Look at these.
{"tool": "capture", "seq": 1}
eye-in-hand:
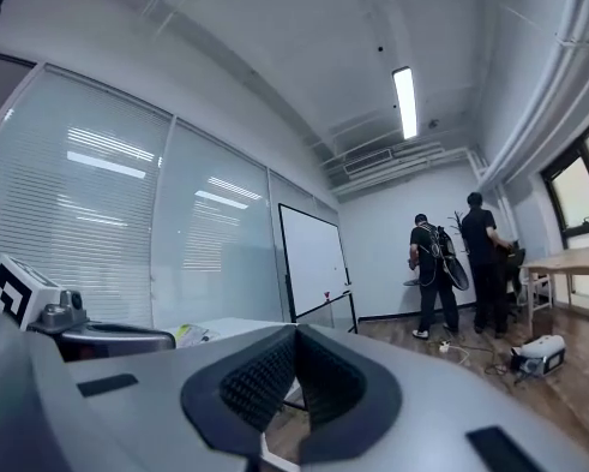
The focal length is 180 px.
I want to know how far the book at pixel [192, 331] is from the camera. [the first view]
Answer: ~2.0 ft
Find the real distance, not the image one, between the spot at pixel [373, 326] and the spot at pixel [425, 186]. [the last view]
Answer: ~9.2 ft
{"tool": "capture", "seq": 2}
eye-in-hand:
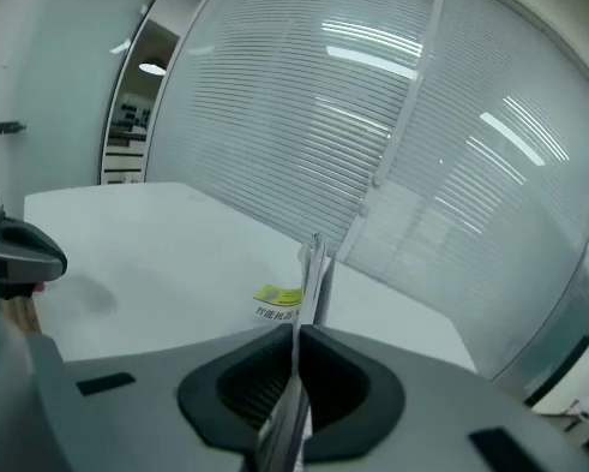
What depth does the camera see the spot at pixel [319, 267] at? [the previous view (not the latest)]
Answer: ~5.6 ft
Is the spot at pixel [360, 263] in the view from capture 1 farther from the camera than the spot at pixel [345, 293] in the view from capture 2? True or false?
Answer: True
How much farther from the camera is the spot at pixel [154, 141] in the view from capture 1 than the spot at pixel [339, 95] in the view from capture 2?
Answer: 1.6 ft
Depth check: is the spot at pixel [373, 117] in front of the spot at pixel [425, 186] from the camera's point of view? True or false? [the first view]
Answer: True
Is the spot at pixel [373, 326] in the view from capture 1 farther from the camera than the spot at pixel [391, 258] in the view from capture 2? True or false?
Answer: True
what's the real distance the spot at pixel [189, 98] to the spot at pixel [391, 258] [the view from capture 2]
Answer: ~3.6 ft
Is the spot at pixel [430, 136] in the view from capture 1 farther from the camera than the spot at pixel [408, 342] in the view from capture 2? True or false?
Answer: True
